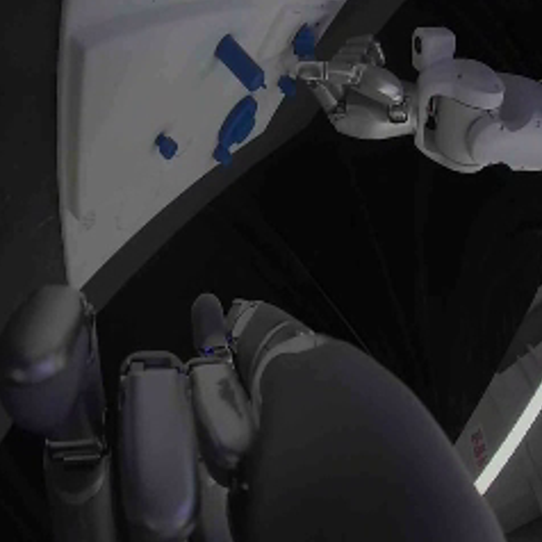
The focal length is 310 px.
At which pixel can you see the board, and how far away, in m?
(124,53), 0.138 m

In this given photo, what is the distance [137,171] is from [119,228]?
7.0 cm

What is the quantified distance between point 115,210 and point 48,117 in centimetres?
11.4

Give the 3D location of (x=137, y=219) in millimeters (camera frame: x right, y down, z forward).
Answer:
(-142, -49, 320)

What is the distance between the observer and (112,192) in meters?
0.222

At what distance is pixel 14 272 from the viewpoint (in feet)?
0.562

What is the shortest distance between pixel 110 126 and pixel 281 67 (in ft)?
0.863

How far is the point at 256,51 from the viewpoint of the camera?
0.928ft

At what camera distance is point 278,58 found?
34.0 cm

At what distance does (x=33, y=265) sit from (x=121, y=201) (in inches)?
3.42

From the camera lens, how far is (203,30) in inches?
7.15

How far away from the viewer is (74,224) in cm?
21.0

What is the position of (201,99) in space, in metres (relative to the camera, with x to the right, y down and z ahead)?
(-0.059, -0.120, 0.256)

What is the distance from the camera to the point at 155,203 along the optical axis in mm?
339

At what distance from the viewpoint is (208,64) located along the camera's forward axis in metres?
0.219
